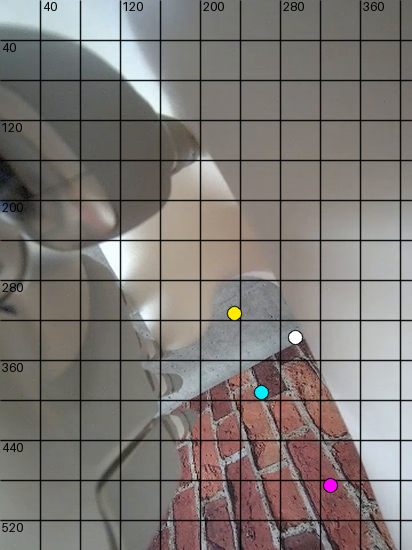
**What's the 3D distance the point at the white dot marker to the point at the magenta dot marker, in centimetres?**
Approx. 34.6 cm.

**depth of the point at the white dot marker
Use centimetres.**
Approx. 70.0 cm.

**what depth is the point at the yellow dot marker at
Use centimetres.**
Approx. 72.7 cm.

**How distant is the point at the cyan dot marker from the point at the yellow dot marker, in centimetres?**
Approx. 22.1 cm.

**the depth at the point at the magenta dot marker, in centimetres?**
Approx. 41.1 cm.

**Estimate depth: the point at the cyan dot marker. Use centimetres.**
Approx. 61.4 cm.

